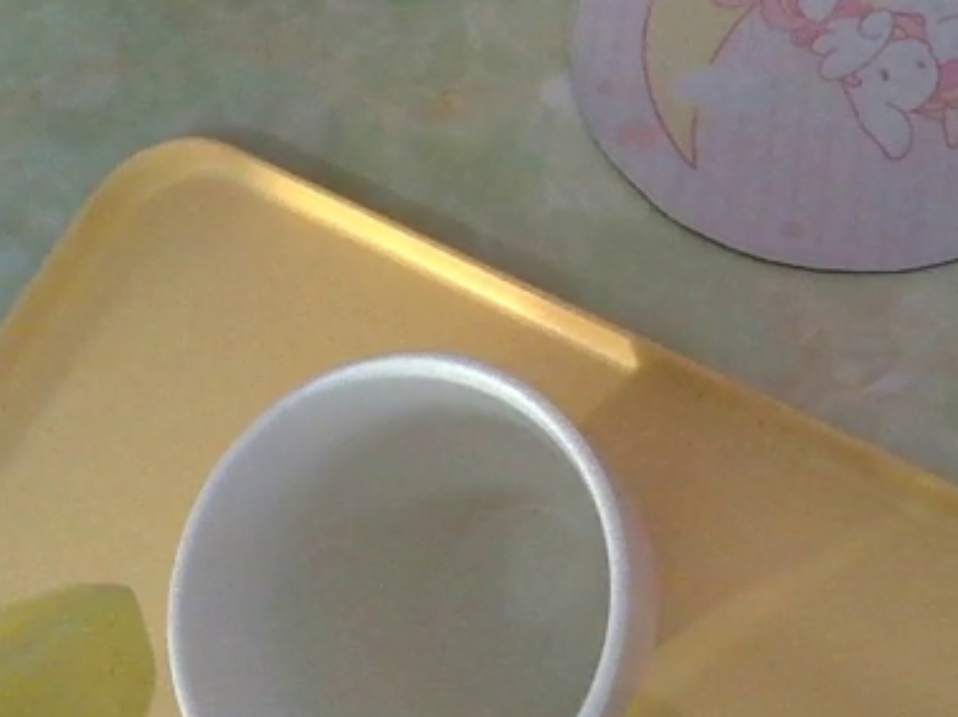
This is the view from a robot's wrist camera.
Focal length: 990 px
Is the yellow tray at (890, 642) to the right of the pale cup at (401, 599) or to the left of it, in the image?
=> right
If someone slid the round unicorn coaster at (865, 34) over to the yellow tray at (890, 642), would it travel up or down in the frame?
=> down
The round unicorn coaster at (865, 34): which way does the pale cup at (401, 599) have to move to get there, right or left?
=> right
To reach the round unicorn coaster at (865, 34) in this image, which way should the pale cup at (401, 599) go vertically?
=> up
